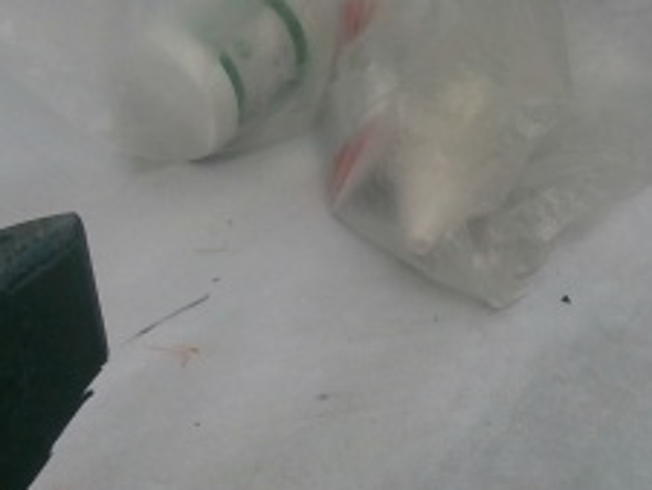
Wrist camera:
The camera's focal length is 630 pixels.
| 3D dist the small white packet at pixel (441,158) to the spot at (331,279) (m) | 0.05 |
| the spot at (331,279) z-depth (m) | 0.18 |
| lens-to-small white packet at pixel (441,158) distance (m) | 0.19 |
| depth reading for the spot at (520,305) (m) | 0.17 |
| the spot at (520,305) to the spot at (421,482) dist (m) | 0.06 |
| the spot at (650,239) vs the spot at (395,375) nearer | spot at (395,375) |
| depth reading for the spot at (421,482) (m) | 0.14 |
